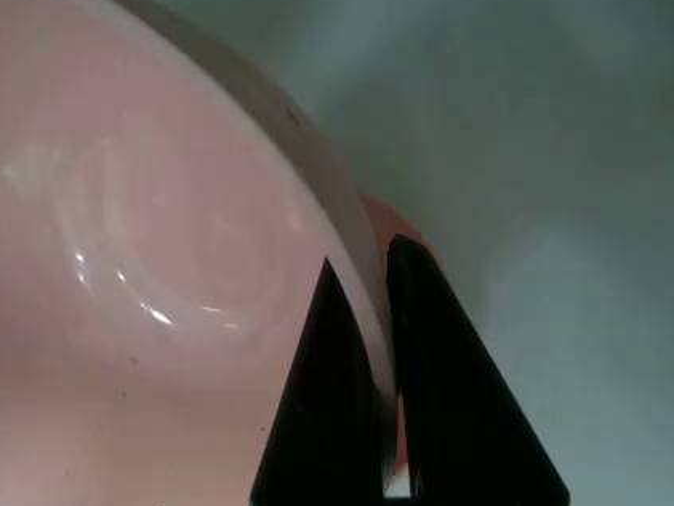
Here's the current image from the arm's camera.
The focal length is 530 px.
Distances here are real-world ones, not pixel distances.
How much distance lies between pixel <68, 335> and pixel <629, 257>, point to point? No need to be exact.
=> approx. 20 centimeters
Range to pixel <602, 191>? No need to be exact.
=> approx. 21 centimeters
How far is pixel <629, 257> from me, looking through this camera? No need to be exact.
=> approx. 20 centimeters
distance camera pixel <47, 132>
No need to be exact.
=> approx. 14 centimeters
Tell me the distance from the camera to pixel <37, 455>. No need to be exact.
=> approx. 15 centimeters
